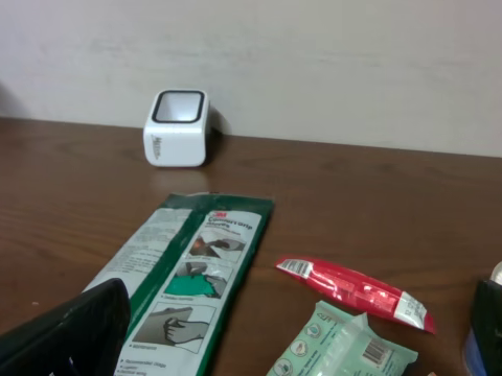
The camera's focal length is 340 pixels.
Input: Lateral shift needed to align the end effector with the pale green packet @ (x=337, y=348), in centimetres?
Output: 2.8 centimetres right
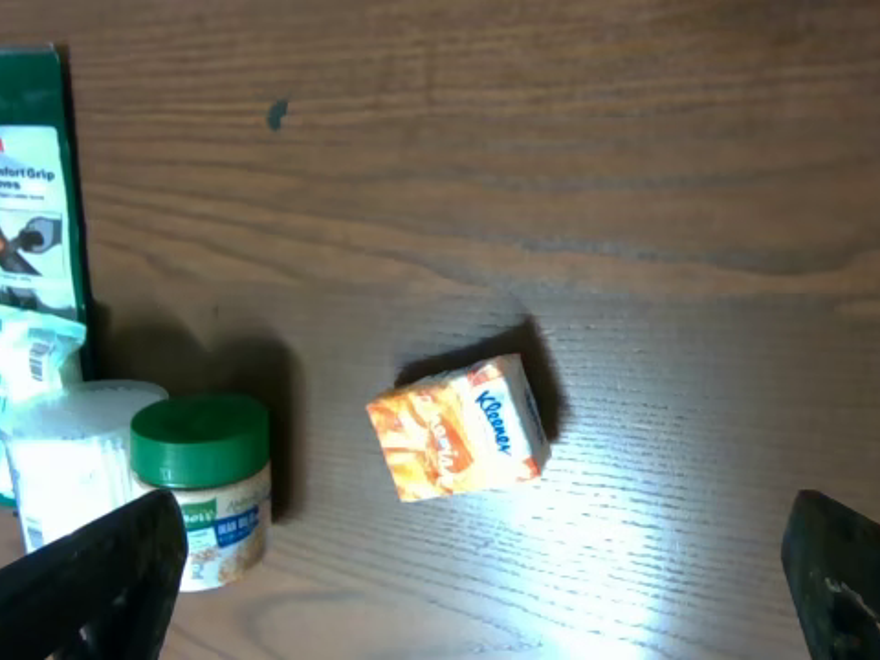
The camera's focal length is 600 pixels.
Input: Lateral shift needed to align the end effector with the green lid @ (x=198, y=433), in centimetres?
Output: 13.4 centimetres left
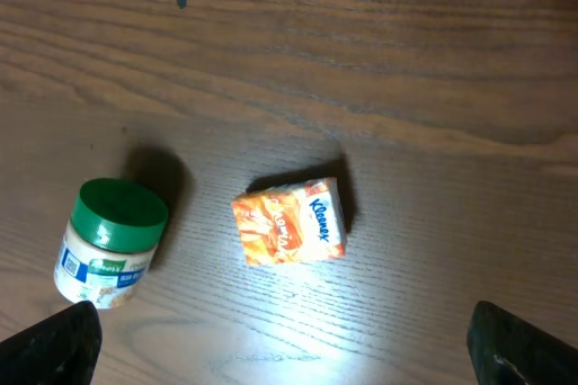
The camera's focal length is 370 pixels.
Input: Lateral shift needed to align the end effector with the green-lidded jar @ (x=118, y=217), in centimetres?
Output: 11.4 centimetres left
